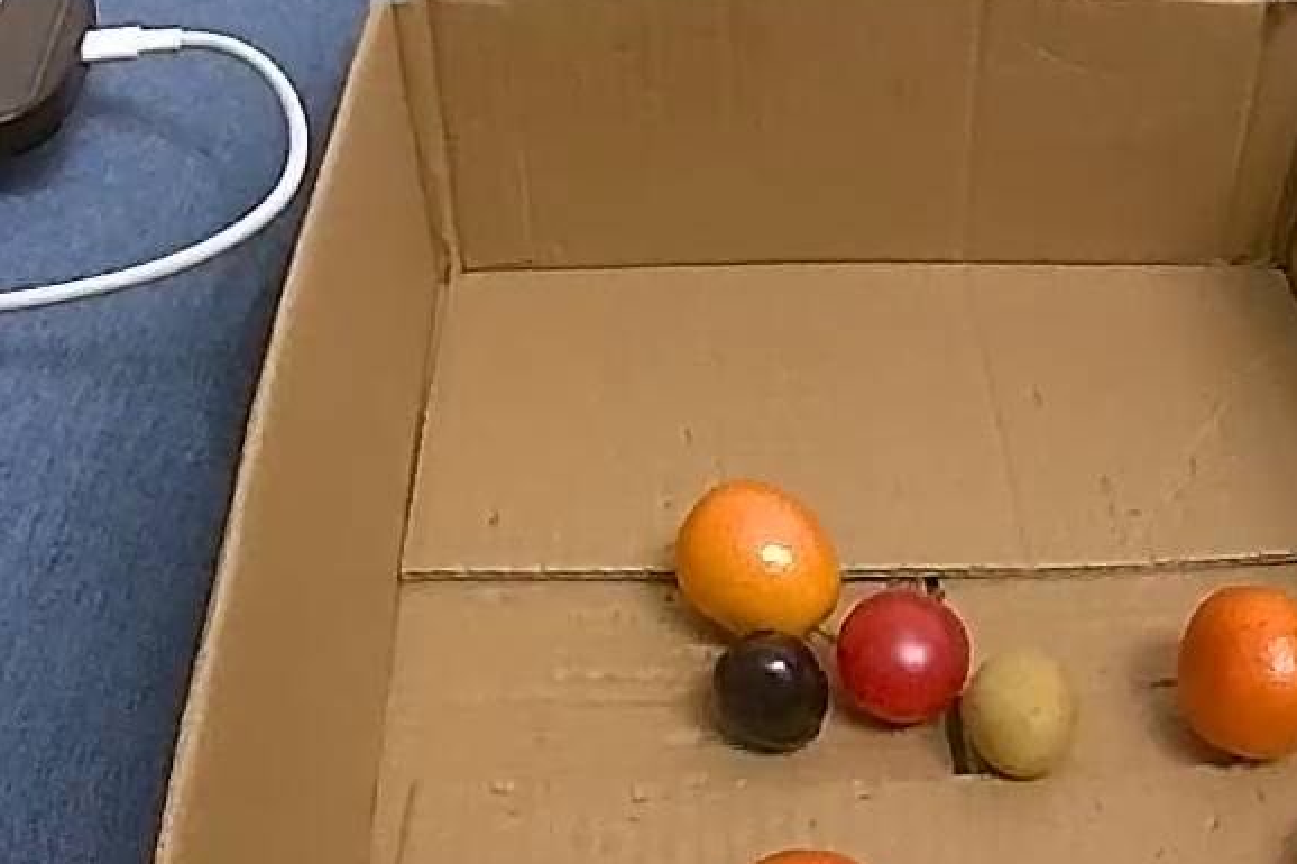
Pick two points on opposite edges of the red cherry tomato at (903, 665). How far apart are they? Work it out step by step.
True size ≈ 3.2 cm
Endpoints: (903, 589), (903, 728)
Size in the image = 728 - 589 = 139 px
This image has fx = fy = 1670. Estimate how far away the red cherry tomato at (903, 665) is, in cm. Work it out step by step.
Distance from the camera = focal length · true size / size in the image = 1670 · 3.2 / 139 = 38.4 cm
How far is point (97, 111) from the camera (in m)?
0.368
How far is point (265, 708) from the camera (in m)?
0.295
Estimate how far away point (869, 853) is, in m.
0.360
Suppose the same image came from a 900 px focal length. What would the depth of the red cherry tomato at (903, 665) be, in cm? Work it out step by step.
Distance from the camera = focal length · true size / size in the image = 900 · 3.2 / 139 = 20.7 cm
